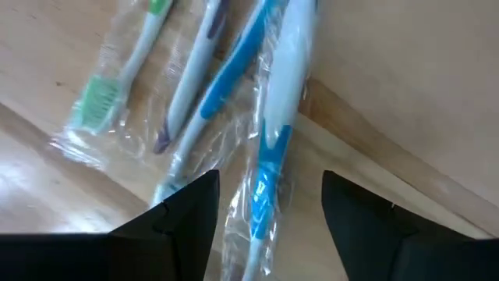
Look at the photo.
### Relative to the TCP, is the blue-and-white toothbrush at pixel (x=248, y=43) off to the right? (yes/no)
No

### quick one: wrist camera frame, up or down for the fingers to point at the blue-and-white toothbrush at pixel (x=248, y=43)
Up

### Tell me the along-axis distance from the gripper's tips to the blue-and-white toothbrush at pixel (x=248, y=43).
18 millimeters

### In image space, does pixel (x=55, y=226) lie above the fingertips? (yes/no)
No

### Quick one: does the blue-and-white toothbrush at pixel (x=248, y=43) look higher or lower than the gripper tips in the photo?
Higher

